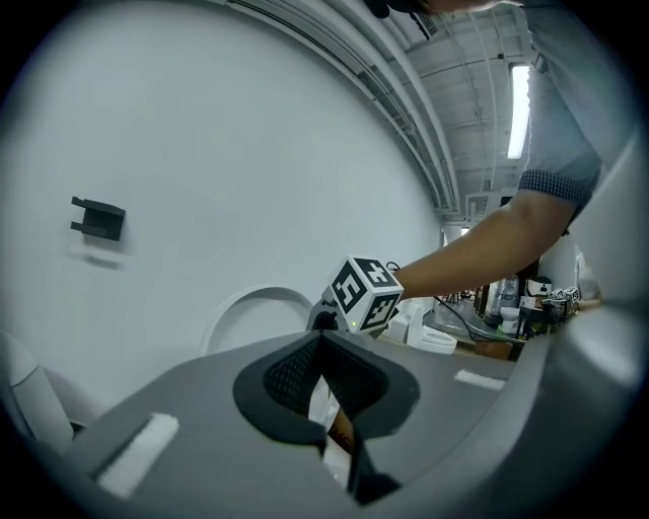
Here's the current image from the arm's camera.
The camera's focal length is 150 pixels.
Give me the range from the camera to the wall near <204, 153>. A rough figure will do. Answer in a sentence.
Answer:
The range from the camera to the wall near <204, 153> is 39 cm.
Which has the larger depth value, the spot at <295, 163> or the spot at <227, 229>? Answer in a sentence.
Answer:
Between the spot at <295, 163> and the spot at <227, 229>, the object deeper in the scene is the spot at <295, 163>.
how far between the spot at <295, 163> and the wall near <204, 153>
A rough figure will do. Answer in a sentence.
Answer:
Taking depth into account, the spot at <295, 163> and the wall near <204, 153> are 38 cm apart.
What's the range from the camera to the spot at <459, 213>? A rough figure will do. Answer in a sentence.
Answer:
The spot at <459, 213> has a depth from the camera of 242 cm.
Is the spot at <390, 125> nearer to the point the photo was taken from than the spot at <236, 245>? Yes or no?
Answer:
no
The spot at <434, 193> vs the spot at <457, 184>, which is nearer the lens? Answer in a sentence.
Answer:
Depth-wise, of the spot at <434, 193> and the spot at <457, 184>, the nearer is the spot at <457, 184>.
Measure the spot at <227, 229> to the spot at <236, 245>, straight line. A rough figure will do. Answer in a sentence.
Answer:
Measured in 3D, the distance from the spot at <227, 229> to the spot at <236, 245> is 7 cm.
